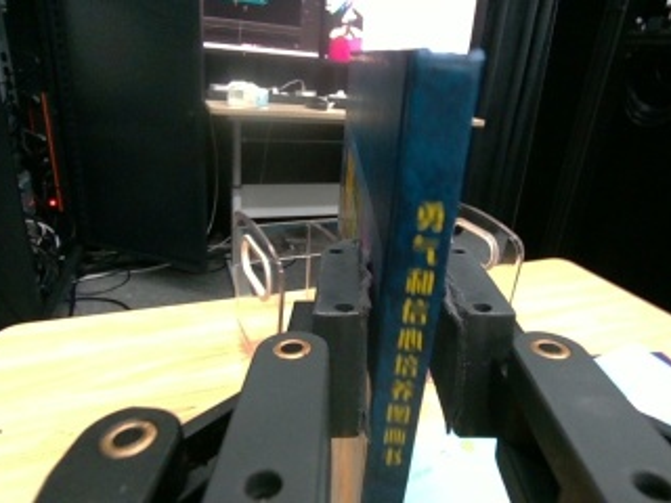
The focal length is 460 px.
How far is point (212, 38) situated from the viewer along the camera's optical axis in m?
1.65

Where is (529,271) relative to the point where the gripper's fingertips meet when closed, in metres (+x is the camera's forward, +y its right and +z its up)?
(0.599, 0.295, -0.024)

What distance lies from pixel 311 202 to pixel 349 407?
2007mm

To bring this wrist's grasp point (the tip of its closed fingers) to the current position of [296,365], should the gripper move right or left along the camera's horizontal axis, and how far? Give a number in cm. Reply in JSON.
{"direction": "left", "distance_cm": 1.9}

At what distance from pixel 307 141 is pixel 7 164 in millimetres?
1110

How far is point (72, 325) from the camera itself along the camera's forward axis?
488mm

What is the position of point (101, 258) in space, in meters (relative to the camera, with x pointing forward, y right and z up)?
(2.014, -1.020, -0.032)

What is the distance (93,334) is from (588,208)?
1.60 metres

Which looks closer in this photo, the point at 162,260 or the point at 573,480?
the point at 573,480

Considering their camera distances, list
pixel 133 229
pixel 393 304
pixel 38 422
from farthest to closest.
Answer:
pixel 133 229, pixel 38 422, pixel 393 304

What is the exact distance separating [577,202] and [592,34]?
531mm

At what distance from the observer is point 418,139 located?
6.5 cm

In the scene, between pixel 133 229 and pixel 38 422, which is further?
pixel 133 229

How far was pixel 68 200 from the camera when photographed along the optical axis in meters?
1.82

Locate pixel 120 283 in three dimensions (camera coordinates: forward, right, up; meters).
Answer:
(1.862, -0.868, -0.132)

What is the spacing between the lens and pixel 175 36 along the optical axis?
4.871 ft

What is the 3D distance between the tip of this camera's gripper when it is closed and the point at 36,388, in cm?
41.4

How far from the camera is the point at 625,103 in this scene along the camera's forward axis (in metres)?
1.46

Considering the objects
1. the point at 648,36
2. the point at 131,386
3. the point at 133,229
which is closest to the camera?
the point at 131,386

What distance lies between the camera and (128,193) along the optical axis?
1.79 m

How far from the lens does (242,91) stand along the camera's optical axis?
1.42 m

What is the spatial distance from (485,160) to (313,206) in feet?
3.78

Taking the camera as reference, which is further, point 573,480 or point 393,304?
point 393,304

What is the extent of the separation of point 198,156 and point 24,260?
0.63 metres

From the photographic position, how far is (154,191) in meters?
1.75

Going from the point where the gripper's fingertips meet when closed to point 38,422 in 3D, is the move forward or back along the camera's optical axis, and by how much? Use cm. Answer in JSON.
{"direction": "forward", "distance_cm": 25.4}

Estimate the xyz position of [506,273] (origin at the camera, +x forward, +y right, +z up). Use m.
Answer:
(0.447, 0.170, -0.022)
